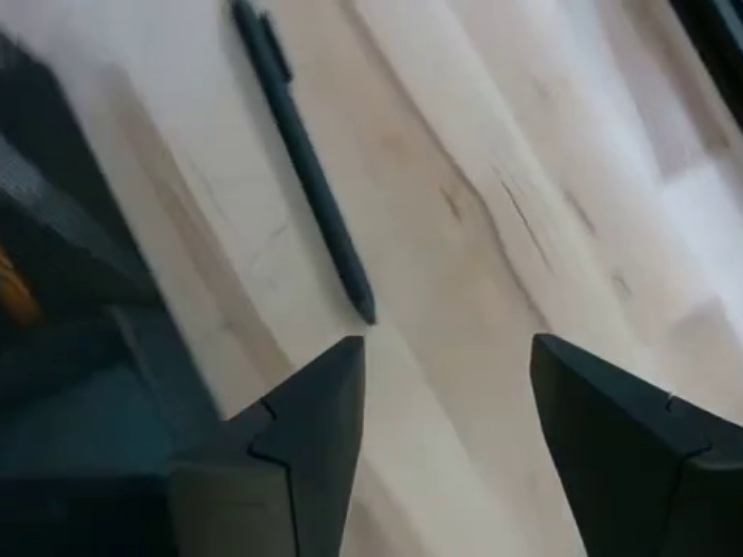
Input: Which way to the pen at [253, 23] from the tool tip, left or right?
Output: Left.
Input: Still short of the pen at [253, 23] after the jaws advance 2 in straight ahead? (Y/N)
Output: Y.
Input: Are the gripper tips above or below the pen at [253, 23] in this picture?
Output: Below.
